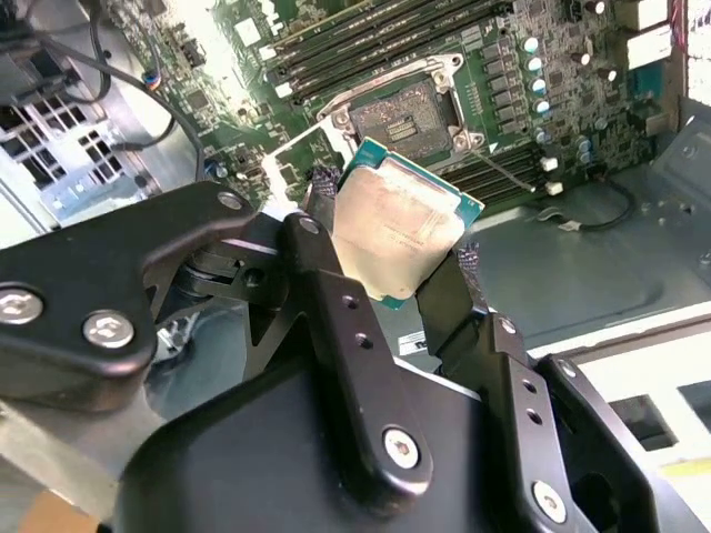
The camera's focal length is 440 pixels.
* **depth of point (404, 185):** 13.5 cm
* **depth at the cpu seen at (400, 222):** 14.2 cm
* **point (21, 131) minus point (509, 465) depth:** 18.7 cm
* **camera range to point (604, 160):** 31.6 cm
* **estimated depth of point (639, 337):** 21.1 cm
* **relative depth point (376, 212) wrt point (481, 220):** -20.4 cm
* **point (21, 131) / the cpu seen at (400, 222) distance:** 25.0 cm
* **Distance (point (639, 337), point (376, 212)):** 15.8 cm
